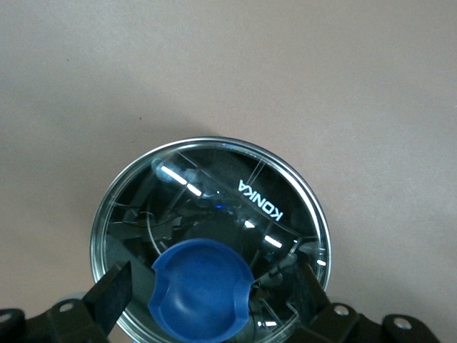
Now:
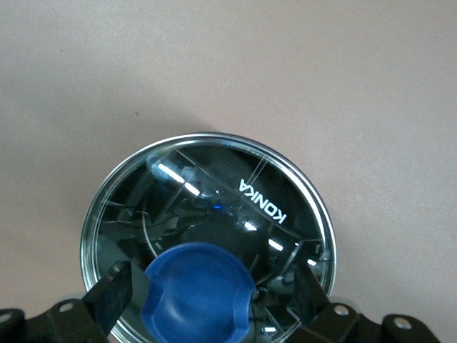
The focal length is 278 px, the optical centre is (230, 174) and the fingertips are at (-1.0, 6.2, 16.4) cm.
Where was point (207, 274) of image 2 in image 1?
[209, 269]
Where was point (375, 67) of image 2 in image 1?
[368, 71]
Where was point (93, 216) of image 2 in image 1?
[101, 217]
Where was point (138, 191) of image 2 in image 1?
[143, 192]
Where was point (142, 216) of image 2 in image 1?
[146, 216]
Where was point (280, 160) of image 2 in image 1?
[277, 162]
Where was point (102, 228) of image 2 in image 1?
[109, 228]
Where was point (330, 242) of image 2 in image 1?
[325, 239]
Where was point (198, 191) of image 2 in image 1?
[200, 192]
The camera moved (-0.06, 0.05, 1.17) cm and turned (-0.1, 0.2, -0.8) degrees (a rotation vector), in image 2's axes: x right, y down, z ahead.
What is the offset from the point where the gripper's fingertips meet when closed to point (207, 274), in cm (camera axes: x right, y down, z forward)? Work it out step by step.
Match in image 1: (209, 269)
Lens distortion: small
Without the rotation = (209, 269) rotated by (0.1, -0.2, 0.8) degrees = (207, 268)
Parallax in y = 268 - 274 = -6 px, too small to triangulate
Estimated depth ≈ 14.2 cm
Right of the camera = (x - centre x) × depth / focal length = (207 - 230) × 14.2 / 278 = -1.2 cm
Down from the camera = (y - centre y) × depth / focal length = (274 - 174) × 14.2 / 278 = 5.1 cm
From the fingertips = (right, down, depth) - fingertips = (-1.2, 5.1, 14.2) - (-1.0, 6.2, 16.4) = (-0.2, -1.1, -2.2) cm
Between the fingers? maybe
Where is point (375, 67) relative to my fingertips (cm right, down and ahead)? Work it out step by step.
Match in image 1: (368, 71)
Lens distortion: small
Without the rotation = (368, 71) rotated by (0.1, -0.2, 0.8) degrees = (368, 73)
Parallax in x = 368 - 375 = -7 px, too small to triangulate
Estimated depth ≈ 24.8 cm
Right of the camera ≈ 13.1 cm
Down from the camera ≈ -9.7 cm
From the fingertips = (right, down, depth) - fingertips = (13.1, -9.7, 24.8) - (-1.0, 6.2, 16.4) = (14.1, -15.9, 8.4) cm
Between the fingers? no
